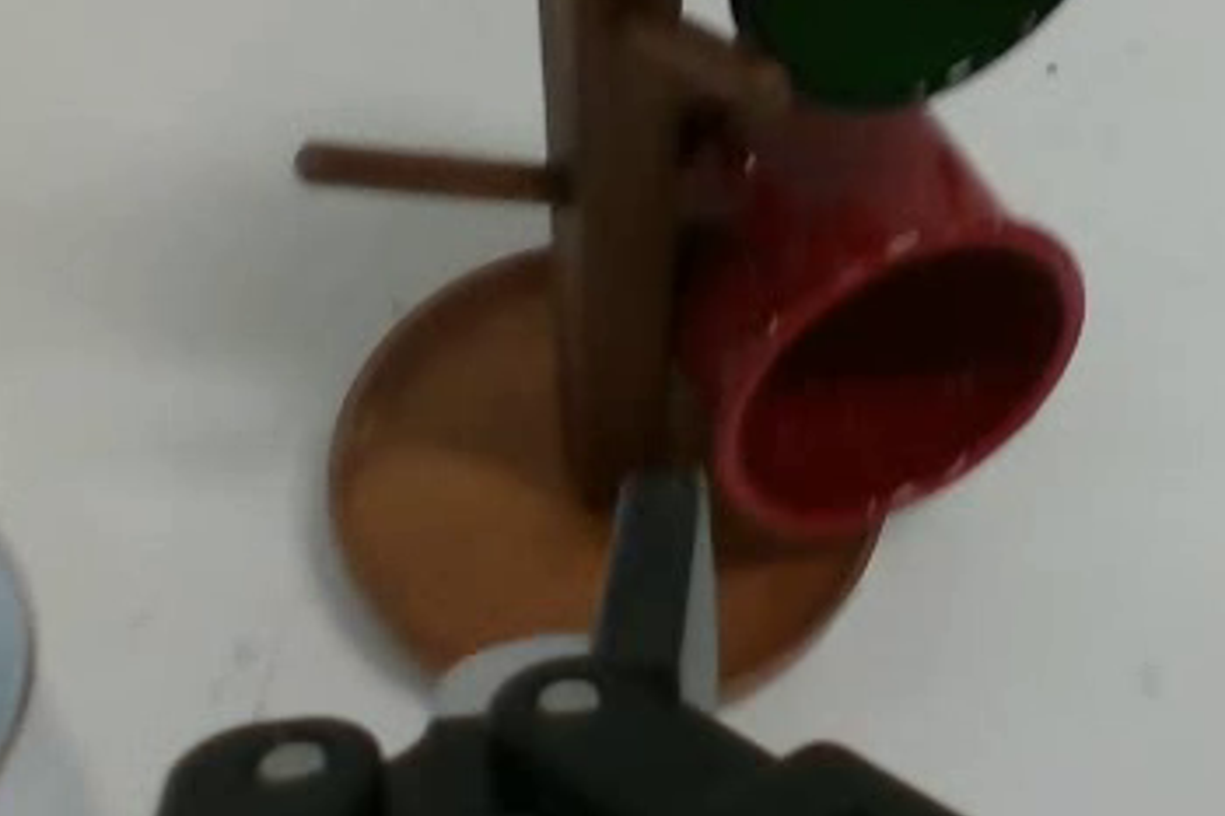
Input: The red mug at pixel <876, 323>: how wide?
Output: 3.5 inches wide.
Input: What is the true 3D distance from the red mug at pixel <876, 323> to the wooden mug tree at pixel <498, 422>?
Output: My estimate is 4.1 inches.
